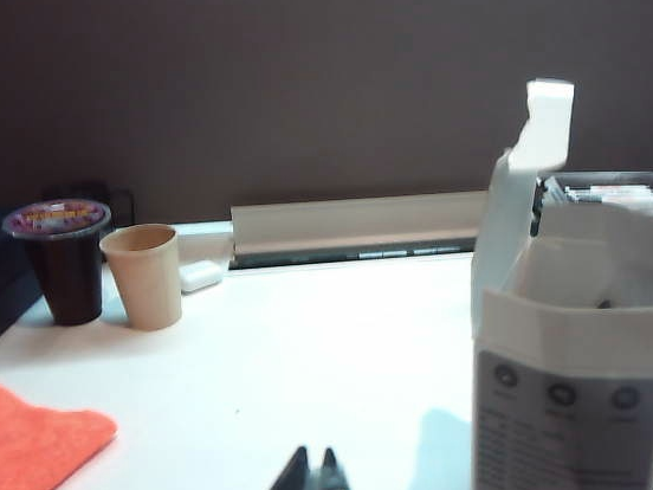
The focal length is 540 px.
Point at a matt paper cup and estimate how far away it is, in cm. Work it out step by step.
Pixel: (143, 277)
Edge pixels: (137, 225), (145, 331)
Size in the image = sqrt((145 - 137)**2 + (331 - 225)**2) = 106 px
Real size ~ 11.4 cm
Distance from the camera = focal length * real size / size in the image = 540 * 11.4 / 106 = 58.1 cm
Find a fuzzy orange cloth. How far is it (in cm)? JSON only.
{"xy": [32, 447], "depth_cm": 38.9}
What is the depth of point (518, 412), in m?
0.219
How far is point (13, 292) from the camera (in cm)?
58.8
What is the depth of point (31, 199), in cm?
76.1
